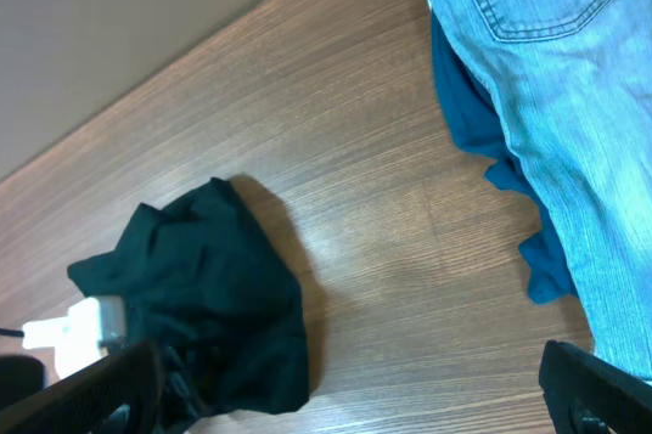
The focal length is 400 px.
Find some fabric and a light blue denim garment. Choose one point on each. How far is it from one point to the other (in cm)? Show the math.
Fabric: pixel (200, 276), depth ≈ 44.4 cm
Light blue denim garment: pixel (613, 74), depth ≈ 29.3 cm
Gap across the image ≈ 41.0 cm
Depth gap = 44.4 − 29.3 = 15.1 cm
Total distance = √(gap across the image² + depth gap²) = √(41.0² + 15.1²) = 43.7 cm
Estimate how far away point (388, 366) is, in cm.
41.4
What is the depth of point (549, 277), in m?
0.335
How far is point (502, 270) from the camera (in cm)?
37.4
